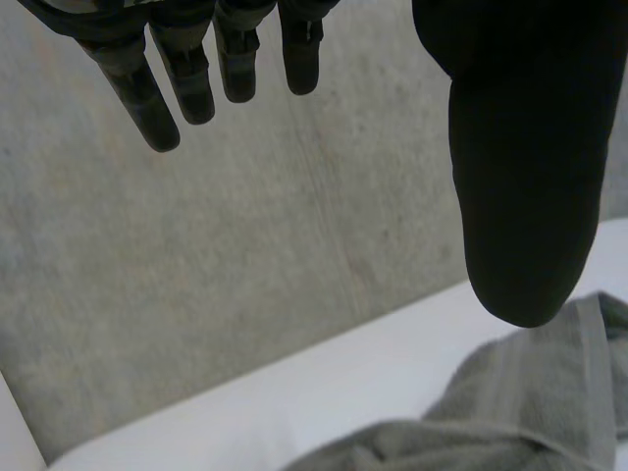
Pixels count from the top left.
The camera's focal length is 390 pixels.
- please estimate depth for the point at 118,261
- 0.614 meters.
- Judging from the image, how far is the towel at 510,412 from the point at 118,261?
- 0.573 meters.
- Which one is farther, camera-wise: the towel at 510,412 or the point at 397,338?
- The point at 397,338.
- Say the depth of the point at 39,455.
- 0.589 meters.
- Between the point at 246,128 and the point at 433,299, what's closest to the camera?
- The point at 246,128.
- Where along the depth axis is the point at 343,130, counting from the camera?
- 0.696 meters.
